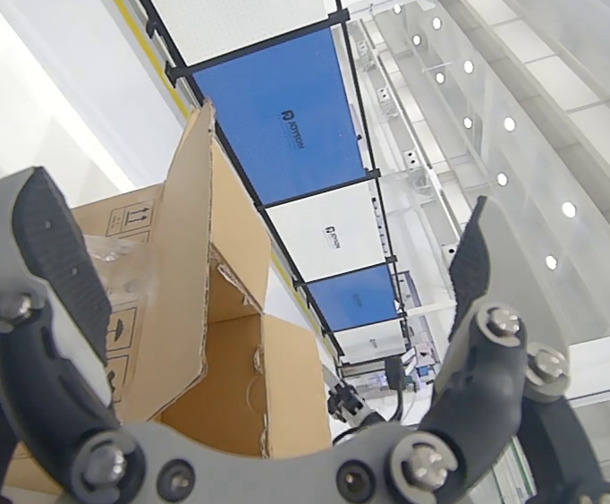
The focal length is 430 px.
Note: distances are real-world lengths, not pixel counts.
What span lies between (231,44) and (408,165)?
480.7 cm

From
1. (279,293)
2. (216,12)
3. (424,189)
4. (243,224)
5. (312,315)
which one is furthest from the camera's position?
(424,189)

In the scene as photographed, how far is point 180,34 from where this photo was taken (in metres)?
2.291

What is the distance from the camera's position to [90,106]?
5.235 ft

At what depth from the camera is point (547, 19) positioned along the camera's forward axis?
17.167 feet

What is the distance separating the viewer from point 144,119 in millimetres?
2024

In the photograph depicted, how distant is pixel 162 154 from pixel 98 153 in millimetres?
1682

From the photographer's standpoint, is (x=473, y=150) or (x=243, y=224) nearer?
(x=243, y=224)

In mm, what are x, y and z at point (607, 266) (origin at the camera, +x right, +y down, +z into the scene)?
(3488, 159, 5222)

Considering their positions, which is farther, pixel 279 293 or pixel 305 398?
pixel 279 293

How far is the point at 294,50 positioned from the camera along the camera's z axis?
2.452 m

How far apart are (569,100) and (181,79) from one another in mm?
4713

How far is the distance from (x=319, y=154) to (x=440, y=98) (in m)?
4.927

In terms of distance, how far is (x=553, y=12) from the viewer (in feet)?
16.743

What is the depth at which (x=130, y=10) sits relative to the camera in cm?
207.1

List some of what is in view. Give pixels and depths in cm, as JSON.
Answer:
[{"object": "box", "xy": [221, 279], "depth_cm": 55.8}]

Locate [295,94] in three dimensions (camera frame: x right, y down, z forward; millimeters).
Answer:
(-53, -1036, 2714)

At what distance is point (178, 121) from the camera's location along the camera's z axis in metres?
2.453
